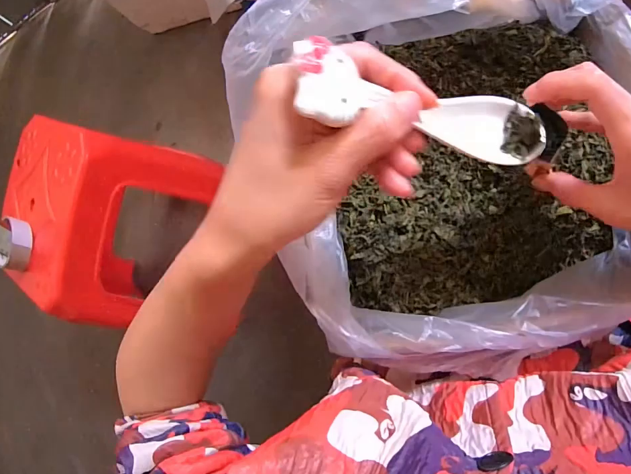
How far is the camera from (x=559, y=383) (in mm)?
240

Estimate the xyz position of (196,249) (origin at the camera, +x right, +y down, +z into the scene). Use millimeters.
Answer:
(-63, 8, 209)

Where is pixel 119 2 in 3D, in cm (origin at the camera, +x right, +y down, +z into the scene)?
(-86.0, -86.1, 132.6)

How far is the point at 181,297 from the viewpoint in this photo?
0.220 m

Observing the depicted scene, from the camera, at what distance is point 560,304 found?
0.252 metres

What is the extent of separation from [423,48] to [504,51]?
74 millimetres

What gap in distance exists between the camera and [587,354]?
28.8cm

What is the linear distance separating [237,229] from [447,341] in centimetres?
17.1

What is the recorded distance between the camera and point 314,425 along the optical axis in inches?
8.79

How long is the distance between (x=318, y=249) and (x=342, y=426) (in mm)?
130

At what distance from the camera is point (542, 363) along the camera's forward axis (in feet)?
1.012

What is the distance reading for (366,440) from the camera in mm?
223

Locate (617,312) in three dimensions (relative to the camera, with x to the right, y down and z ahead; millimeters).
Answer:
(214, 63, 238)

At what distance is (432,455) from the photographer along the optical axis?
0.644 ft

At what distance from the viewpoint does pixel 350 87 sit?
169mm

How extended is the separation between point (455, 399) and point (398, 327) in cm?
7.0
